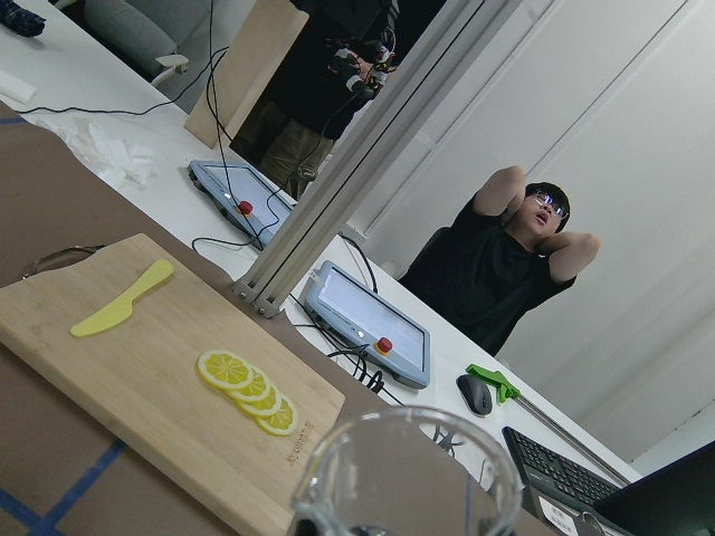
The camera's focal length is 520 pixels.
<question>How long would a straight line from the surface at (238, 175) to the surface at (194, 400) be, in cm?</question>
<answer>78.8cm</answer>
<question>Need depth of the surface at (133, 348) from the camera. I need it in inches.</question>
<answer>19.5in</answer>
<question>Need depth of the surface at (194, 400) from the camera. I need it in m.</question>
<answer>0.496m</answer>
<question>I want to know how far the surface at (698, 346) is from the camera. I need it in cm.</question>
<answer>214.5cm</answer>
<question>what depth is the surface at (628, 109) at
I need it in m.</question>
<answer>2.255m</answer>
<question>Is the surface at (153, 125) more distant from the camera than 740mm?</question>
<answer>yes</answer>
